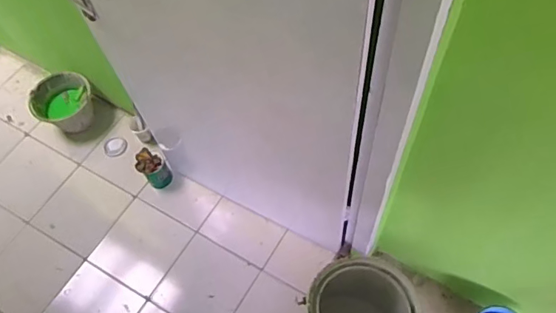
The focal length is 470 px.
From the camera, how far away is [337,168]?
142.0 cm

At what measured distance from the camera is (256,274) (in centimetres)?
180.1

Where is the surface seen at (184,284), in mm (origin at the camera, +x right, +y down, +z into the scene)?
(-366, 504, 1827)

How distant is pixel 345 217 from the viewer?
1.556 meters

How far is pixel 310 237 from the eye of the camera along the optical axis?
71.20 inches

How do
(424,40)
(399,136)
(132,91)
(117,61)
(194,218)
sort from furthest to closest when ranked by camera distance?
(194,218)
(132,91)
(117,61)
(399,136)
(424,40)

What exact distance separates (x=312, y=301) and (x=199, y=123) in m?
1.339

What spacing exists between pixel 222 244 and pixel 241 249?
83 mm

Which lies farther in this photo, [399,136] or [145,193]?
[145,193]

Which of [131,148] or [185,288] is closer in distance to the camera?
[185,288]

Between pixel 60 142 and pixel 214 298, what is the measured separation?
1038 millimetres

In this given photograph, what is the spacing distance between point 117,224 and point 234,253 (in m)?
0.531

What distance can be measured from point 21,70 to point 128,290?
135.3 centimetres

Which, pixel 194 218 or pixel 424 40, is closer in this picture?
pixel 424 40

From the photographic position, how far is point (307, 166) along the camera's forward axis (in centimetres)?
155.6

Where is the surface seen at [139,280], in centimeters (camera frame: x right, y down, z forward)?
(-56.6, 51.1, 191.8)

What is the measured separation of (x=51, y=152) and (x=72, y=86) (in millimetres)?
321

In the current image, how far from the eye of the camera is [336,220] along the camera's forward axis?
5.425 ft

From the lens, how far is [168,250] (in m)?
1.948

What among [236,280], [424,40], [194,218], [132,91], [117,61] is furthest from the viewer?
[194,218]

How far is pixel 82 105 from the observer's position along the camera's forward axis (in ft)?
7.019

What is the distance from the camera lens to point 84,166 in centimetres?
212.3

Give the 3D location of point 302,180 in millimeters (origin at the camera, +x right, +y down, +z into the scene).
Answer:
(85, 85, 1636)
